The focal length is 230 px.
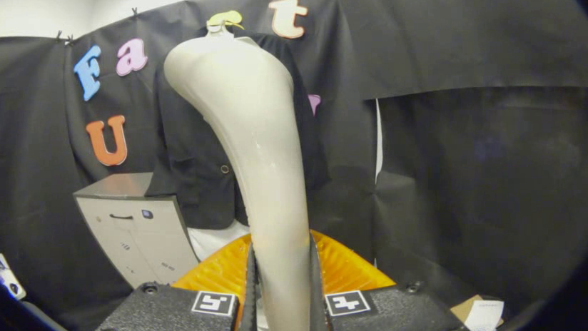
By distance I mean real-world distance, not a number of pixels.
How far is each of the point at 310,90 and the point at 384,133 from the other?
43.4cm

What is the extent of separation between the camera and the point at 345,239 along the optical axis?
1213 mm

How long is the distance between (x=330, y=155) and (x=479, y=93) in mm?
782

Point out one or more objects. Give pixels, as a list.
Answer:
- garment steamer [252, 145]

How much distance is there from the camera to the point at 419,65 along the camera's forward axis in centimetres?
56.1

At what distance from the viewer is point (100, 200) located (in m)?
0.582

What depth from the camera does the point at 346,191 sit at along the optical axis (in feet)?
3.812

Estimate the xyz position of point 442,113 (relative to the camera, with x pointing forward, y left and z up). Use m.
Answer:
(0.637, -0.501, 0.182)

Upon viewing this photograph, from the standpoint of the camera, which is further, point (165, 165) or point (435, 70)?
point (165, 165)

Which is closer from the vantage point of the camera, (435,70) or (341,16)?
(435,70)

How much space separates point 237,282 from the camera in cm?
9.0

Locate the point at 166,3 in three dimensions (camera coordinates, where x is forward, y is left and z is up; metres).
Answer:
(0.821, 0.729, 1.029)

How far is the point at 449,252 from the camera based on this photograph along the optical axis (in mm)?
696

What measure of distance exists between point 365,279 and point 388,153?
1.054 meters

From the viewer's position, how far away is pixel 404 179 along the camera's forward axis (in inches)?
38.10

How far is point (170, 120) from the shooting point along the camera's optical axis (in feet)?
1.853

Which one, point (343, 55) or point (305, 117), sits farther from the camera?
point (343, 55)

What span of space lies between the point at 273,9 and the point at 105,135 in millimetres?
1200
